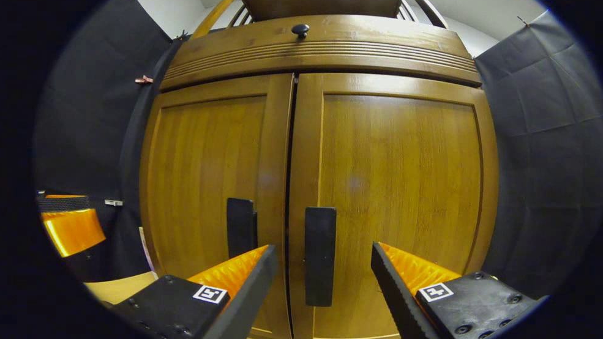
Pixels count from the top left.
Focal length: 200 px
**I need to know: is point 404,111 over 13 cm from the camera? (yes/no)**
yes

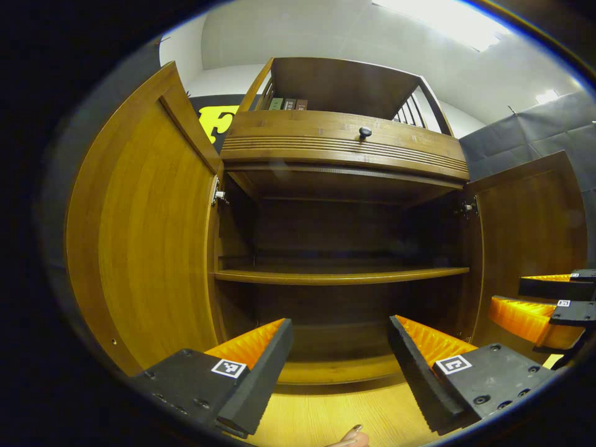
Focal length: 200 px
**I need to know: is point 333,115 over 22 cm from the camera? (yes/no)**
yes

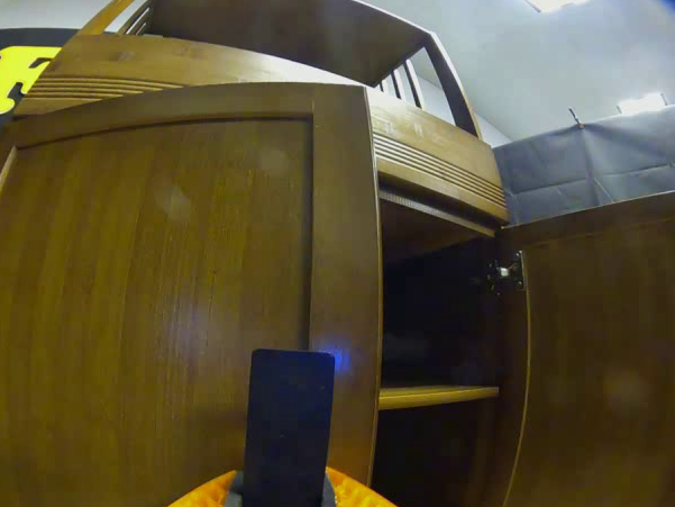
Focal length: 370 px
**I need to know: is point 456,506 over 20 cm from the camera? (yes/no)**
yes

